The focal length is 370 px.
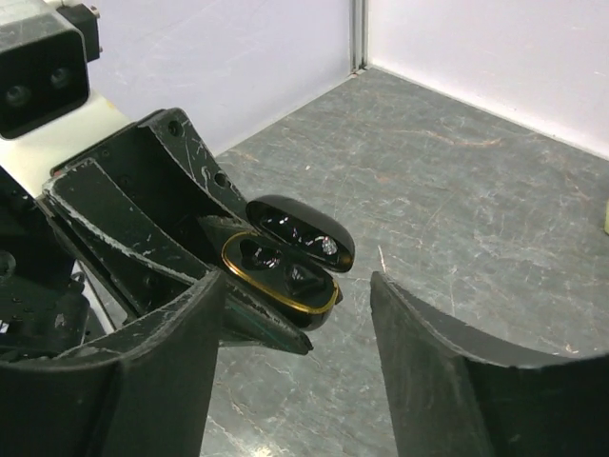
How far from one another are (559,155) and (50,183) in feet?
2.244

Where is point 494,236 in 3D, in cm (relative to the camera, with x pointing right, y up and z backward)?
(26.0, -1.0, -50.3)

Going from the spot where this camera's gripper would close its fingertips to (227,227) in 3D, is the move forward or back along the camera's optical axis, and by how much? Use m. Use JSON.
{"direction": "forward", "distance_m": 0.031}

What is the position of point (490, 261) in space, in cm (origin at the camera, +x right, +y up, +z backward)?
(24.3, -4.2, -47.8)

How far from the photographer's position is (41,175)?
0.159 meters

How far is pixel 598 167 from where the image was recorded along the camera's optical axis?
56.3 cm

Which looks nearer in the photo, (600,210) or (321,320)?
(321,320)

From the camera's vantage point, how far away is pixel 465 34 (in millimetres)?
666

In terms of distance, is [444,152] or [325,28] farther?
[325,28]

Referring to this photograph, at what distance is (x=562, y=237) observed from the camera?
0.489 meters

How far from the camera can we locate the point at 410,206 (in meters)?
0.554

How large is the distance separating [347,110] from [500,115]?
0.281 metres

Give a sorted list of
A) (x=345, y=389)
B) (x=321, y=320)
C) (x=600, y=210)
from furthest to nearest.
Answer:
(x=600, y=210) > (x=345, y=389) > (x=321, y=320)

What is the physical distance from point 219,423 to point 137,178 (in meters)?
0.313

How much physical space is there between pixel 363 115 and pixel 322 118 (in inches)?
3.12

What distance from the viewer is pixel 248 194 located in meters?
0.611

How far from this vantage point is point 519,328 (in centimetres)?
41.8

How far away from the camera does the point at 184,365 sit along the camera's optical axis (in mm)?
98

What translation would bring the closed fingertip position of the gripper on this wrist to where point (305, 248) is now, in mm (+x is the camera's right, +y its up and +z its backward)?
(3, 13, -14)

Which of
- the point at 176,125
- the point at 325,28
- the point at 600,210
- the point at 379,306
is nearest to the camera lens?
the point at 379,306

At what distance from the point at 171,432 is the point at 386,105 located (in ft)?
2.412

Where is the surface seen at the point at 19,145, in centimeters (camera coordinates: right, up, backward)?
(-12.0, 3.6, -15.6)

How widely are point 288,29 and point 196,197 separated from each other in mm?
665

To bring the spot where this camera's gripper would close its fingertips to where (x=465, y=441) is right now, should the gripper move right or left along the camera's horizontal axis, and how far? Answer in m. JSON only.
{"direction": "right", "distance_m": 0.032}

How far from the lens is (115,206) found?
15.3 cm

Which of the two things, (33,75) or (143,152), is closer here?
(33,75)

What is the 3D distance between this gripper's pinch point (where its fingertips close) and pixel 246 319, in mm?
29
